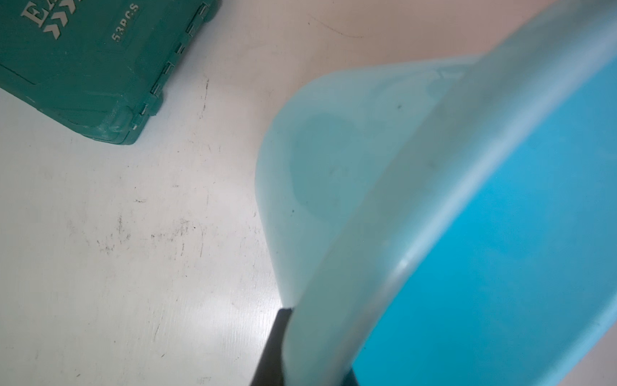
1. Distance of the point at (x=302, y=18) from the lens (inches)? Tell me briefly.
The camera is separated from the point at (x=302, y=18) by 11.9 inches.
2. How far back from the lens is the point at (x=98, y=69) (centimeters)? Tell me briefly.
Looking through the camera, the point at (x=98, y=69) is about 22.3 centimeters away.
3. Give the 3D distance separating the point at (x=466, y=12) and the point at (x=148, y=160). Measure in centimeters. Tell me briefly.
The estimated distance from the point at (x=148, y=160) to the point at (x=466, y=12) is 46.3 centimeters.
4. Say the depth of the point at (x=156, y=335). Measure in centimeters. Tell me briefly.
The point at (x=156, y=335) appears at a camera distance of 28.8 centimeters.
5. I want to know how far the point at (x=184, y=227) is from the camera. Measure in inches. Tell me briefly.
The distance from the camera to the point at (x=184, y=227) is 11.4 inches.
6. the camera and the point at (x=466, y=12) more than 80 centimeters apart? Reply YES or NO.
NO
